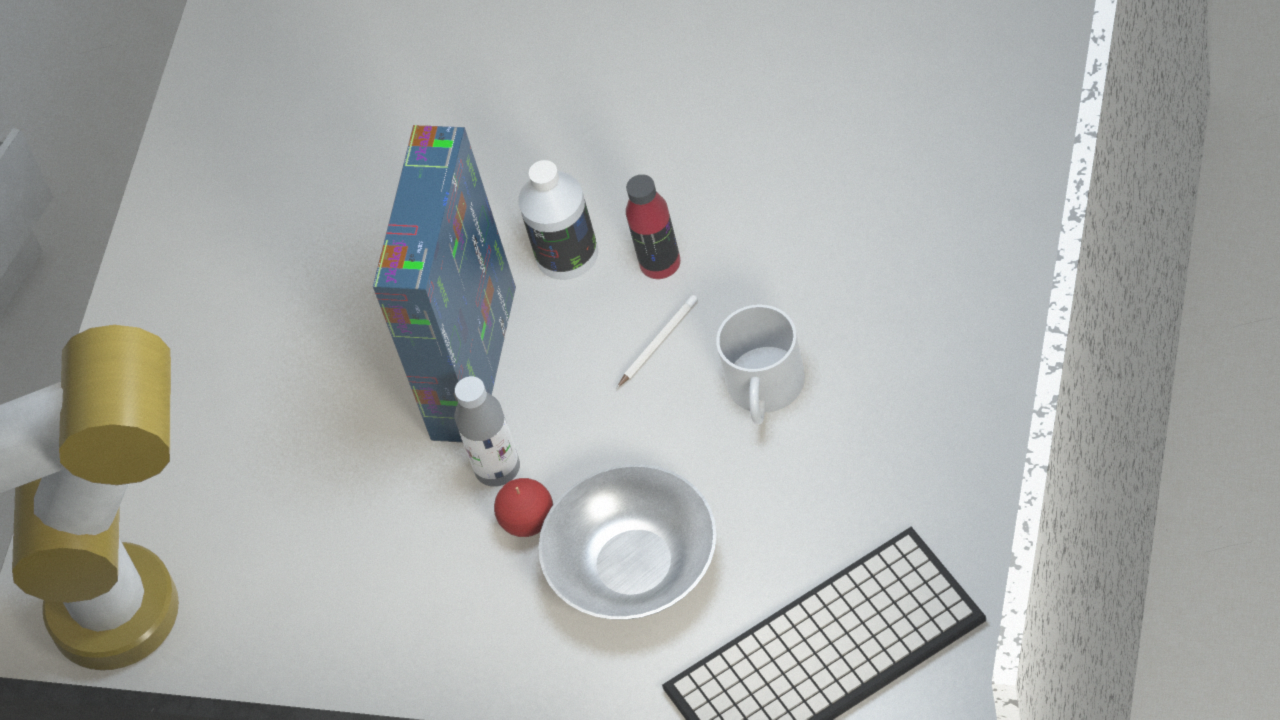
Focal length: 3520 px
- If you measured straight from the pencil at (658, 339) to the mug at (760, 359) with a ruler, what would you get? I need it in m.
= 0.11
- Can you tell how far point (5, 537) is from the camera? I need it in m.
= 4.49
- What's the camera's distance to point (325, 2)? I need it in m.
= 4.07
